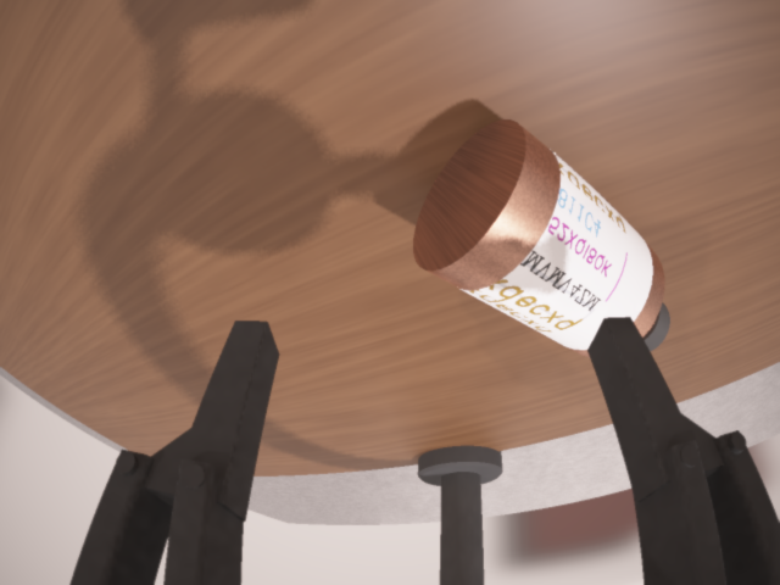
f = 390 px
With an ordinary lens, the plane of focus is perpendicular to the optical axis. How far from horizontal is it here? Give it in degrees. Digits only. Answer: 47
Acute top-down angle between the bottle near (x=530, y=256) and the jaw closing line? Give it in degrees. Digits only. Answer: 34
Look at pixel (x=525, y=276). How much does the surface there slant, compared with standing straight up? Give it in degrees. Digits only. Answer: 87
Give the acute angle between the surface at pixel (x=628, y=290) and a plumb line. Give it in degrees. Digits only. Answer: 54
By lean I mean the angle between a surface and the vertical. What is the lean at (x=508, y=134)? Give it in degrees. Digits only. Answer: 0
